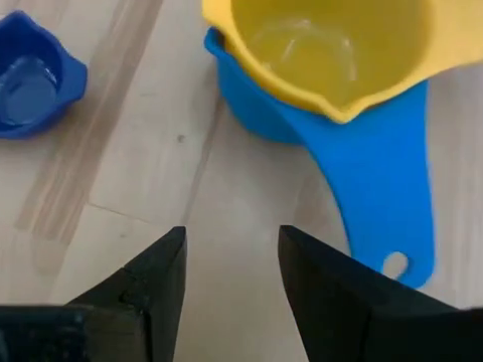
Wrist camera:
**Question:** For someone opposite the camera, to bring the light-blue cup near (279, 112) closer to the light-blue handle near (379, 202), should I say move it to your left or right?
**Answer:** left

**Question:** Would the dark-blue cup near (8, 80) have to shift right in the image to move horizontally toward the light-blue cup near (279, 112)?
**Answer:** yes

**Question:** Turn the image a quarter turn anticlockwise: which of the dark-blue cup near (8, 80) or the light-blue handle near (379, 202) is then nearer the right-hand edge?
**Answer:** the light-blue handle

**Question:** Which half, bottom or top, does the light-blue handle near (379, 202) occupy after the frame is given a three-quarter turn clockwise?
**Answer:** top

